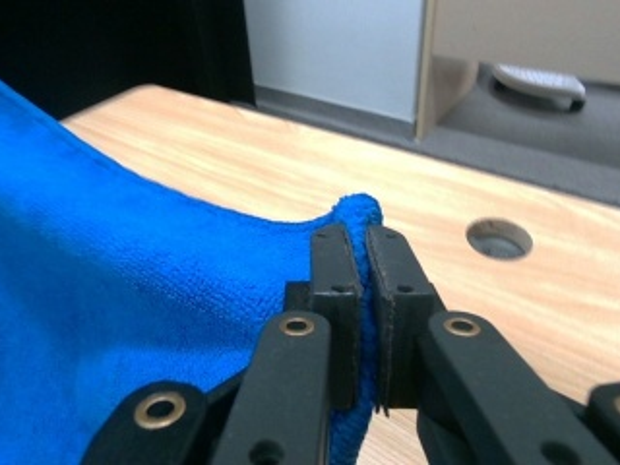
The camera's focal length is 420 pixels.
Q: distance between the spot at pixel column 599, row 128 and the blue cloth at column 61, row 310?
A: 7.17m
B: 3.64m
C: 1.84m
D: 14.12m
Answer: C
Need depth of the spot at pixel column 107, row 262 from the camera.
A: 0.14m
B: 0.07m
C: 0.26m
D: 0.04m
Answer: A
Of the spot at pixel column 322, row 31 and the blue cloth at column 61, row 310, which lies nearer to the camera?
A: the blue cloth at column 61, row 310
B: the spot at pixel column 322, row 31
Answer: A
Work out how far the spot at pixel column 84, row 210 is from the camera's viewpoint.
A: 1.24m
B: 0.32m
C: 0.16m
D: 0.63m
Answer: C
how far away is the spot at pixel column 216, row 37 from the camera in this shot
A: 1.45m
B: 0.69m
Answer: A
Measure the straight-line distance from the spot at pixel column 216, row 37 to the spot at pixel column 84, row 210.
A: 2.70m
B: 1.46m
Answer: B
